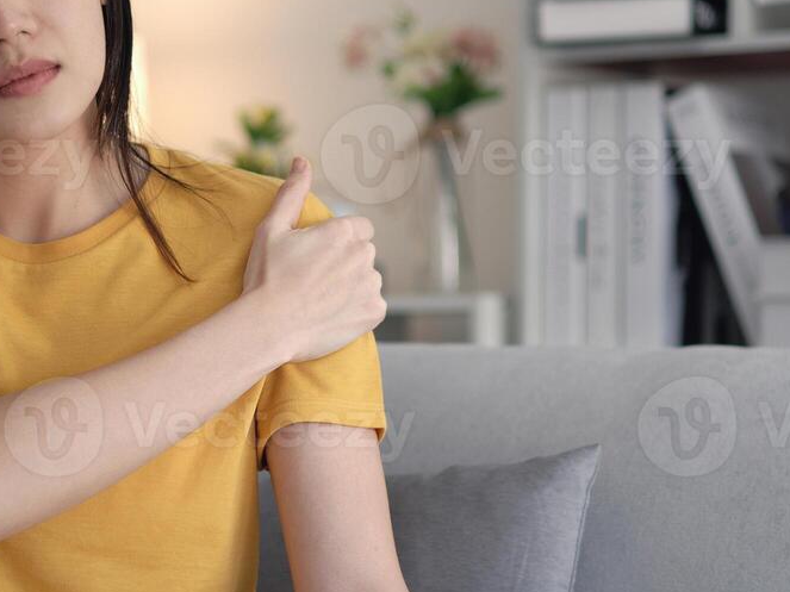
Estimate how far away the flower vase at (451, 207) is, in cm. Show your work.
Endpoints: (442, 125), (458, 292)
Actual size ≈ 26.3 cm
Size in the image = sqrt((458 - 442)^2 + (292 - 125)^2) = 168 px
Focal length ≈ 1940 px
Distance from the camera = focal length * actual size / size in the image = 1940 * 26.3 / 168 = 303.7 cm
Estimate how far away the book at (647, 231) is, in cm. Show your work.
Endpoints: (652, 82), (650, 348)
Actual size ≈ 36.9 cm
Size in the image = sqrt((652 - 650)^2 + (348 - 82)^2) = 266 px
Distance from the camera = focal length * actual size / size in the image = 1940 * 36.9 / 266 = 269.1 cm
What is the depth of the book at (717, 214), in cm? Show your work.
Endpoints: (688, 86), (759, 339)
Actual size ≈ 36.1 cm
Size in the image = sqrt((759 - 688)^2 + (339 - 86)^2) = 263 px
Distance from the camera = focal length * actual size / size in the image = 1940 * 36.1 / 263 = 266.3 cm
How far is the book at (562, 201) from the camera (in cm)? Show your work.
Endpoints: (565, 88), (564, 345)
Actual size ≈ 36.4 cm
Size in the image = sqrt((565 - 564)^2 + (345 - 88)^2) = 257 px
Distance from the camera = focal length * actual size / size in the image = 1940 * 36.4 / 257 = 274.8 cm
